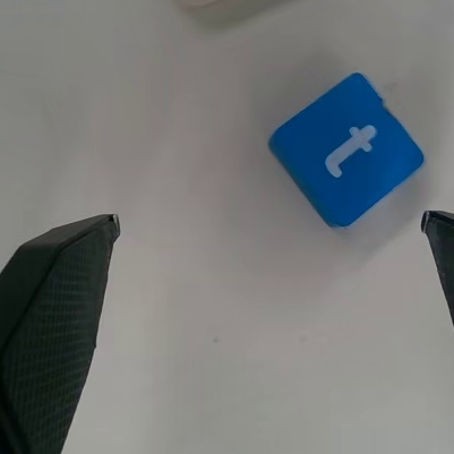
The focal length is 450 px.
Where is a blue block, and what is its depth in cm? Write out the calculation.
Location: (347, 152)
Endpoints: (311, 104), (381, 198)
Apparent size = √((381 − 311)² + (198 − 104)²) = 117 px
Physical size ≈ 3.1 cm
Depth = focal length × physical size ÷ apparent size = 450 × 3.1 ÷ 117 = 11.9 cm
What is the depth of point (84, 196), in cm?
12.2
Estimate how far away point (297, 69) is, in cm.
12.8
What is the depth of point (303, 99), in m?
0.128
